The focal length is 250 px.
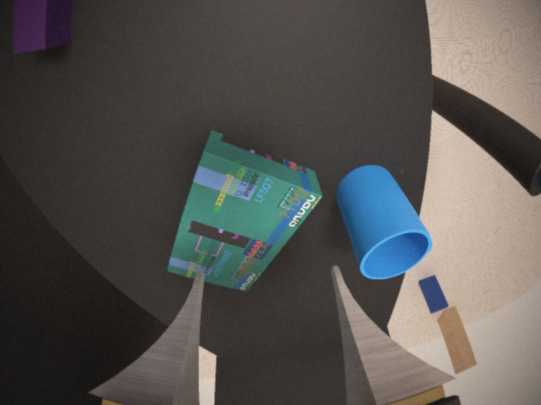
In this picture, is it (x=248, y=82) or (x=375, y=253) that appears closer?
(x=248, y=82)

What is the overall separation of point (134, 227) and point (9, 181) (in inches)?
16.45

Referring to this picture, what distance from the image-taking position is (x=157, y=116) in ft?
0.626

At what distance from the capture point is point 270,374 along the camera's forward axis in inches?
23.13

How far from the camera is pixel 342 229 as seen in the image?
291 mm

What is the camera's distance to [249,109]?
0.193 m

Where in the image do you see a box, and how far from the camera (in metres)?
[240,212], 0.213 metres

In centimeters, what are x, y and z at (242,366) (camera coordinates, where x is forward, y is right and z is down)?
(62.3, -8.4, 48.9)

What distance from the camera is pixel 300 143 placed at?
21.5 centimetres

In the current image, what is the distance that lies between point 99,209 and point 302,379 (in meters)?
0.635

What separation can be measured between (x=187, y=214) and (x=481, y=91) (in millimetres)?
1194

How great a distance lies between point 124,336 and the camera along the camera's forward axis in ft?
1.885

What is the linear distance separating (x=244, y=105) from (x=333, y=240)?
7.72 inches

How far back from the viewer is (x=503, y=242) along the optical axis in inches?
57.79

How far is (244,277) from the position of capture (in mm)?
279

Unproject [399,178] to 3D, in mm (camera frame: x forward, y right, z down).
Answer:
(244, 139, -26)

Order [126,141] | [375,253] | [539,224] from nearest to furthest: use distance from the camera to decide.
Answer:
1. [126,141]
2. [375,253]
3. [539,224]

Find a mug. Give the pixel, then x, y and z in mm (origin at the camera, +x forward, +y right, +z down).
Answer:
[381,221], at (180, 86, 15)

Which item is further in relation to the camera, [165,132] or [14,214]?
[14,214]
